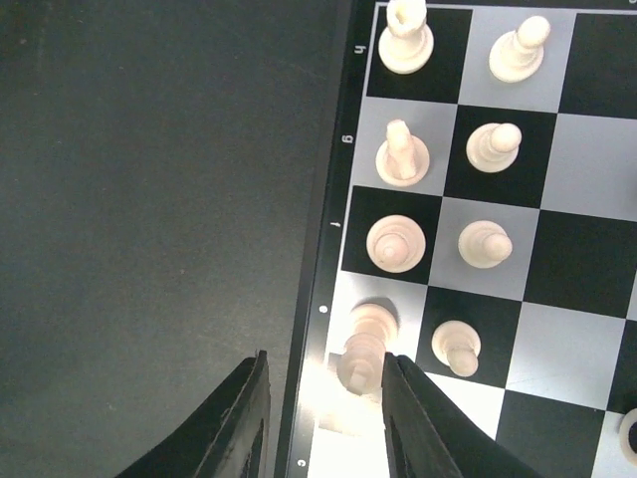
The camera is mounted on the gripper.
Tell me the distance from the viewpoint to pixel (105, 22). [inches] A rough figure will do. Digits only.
7
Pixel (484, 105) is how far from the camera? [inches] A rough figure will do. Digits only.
5
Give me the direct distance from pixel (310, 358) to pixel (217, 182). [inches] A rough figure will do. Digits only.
3
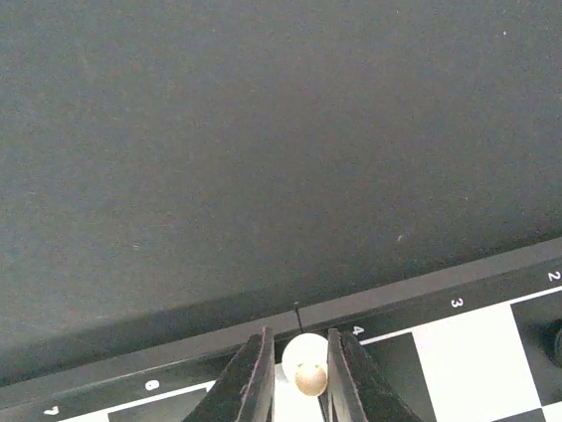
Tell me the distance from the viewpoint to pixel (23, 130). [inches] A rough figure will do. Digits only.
6
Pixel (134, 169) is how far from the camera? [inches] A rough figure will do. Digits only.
6
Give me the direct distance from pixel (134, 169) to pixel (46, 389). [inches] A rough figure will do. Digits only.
3
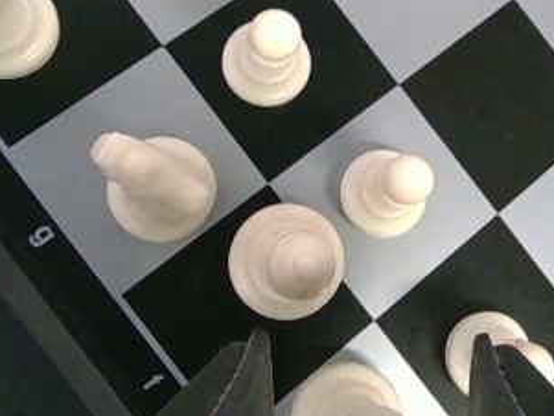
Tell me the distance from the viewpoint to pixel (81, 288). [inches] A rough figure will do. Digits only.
5
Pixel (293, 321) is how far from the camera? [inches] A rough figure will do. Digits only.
5
